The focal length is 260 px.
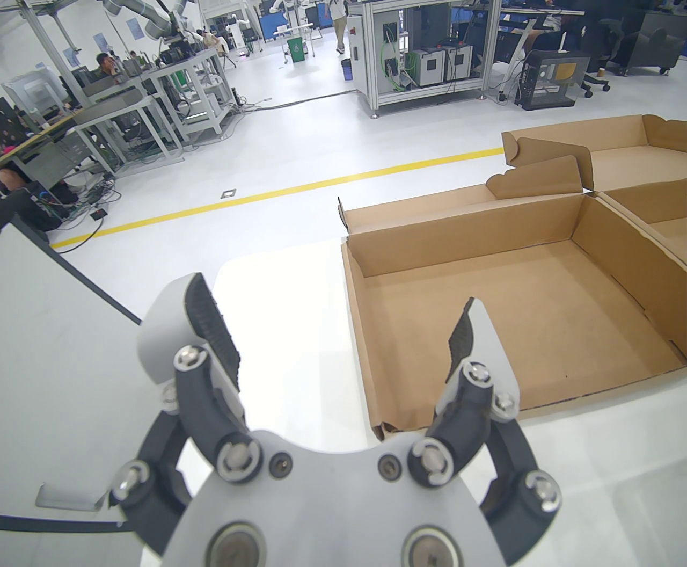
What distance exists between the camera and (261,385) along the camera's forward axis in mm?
286

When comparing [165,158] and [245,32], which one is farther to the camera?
[245,32]

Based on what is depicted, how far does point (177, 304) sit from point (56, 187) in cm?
350.9

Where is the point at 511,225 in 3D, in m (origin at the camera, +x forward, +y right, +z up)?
(0.324, 0.236, 0.078)

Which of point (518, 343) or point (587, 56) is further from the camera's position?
point (587, 56)

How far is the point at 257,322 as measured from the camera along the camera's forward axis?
0.343m

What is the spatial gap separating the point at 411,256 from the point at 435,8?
3383 millimetres

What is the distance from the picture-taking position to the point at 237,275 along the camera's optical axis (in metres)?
0.411

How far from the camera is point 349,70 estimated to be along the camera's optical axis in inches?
127.52

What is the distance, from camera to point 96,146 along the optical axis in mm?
2519

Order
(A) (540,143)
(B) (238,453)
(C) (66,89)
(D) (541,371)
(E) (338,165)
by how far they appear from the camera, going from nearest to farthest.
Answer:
(B) (238,453)
(D) (541,371)
(A) (540,143)
(E) (338,165)
(C) (66,89)

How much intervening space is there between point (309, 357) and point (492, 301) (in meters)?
0.226

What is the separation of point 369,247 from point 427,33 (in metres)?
3.328

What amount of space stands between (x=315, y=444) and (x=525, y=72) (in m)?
3.179

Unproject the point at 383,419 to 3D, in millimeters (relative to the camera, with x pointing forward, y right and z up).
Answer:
(183, 39, -96)

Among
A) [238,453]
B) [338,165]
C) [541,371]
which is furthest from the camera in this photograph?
[338,165]

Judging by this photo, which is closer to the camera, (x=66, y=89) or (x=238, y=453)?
(x=238, y=453)

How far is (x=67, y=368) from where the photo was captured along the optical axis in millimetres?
382

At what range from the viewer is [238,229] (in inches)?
64.55

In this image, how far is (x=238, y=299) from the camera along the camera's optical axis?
37.8cm

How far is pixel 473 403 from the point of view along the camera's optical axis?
0.071 meters

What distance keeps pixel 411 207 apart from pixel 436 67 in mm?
2636

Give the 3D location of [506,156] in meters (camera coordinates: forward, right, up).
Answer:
(0.454, 0.326, 0.238)
